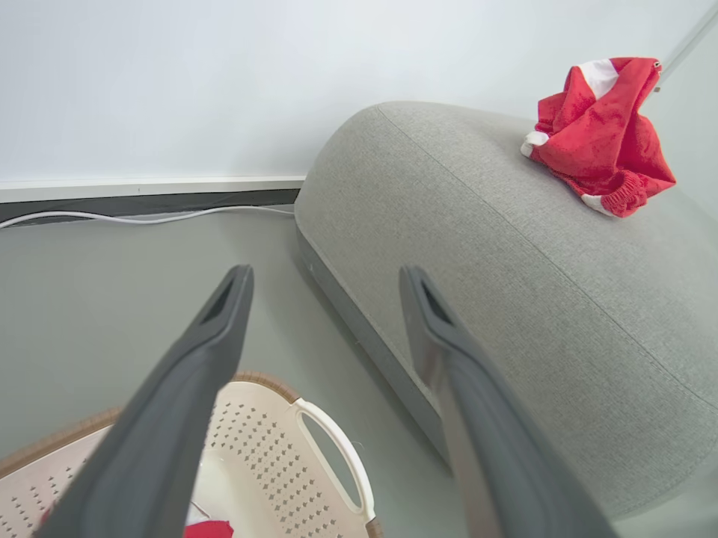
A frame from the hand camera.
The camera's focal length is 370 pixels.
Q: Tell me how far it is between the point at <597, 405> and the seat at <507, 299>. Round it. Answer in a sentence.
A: Going straight from the point at <597, 405> to the seat at <507, 299> covers 11cm.
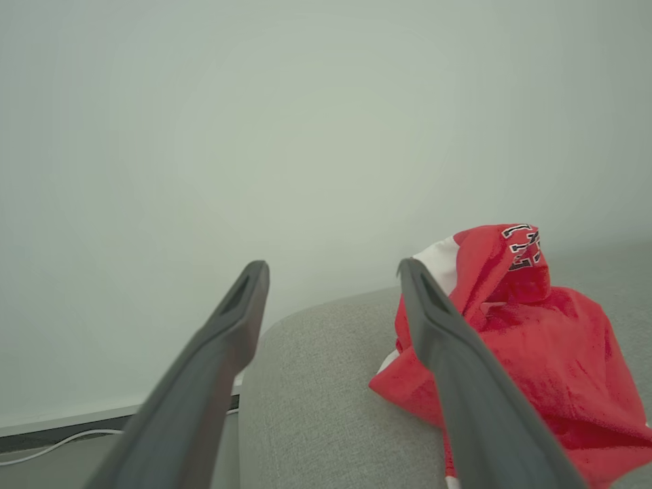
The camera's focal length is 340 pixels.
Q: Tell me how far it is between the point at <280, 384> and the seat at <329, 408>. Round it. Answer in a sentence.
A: Going straight from the point at <280, 384> to the seat at <329, 408> covers 6cm.
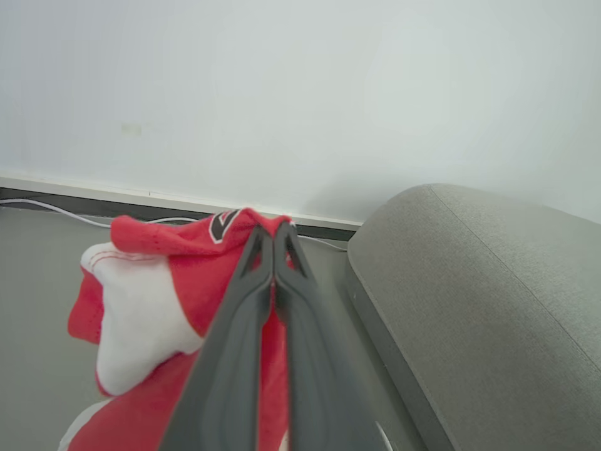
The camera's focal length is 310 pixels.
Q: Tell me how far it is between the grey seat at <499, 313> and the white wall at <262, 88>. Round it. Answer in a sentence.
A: Going straight from the grey seat at <499, 313> to the white wall at <262, 88> covers 43cm.
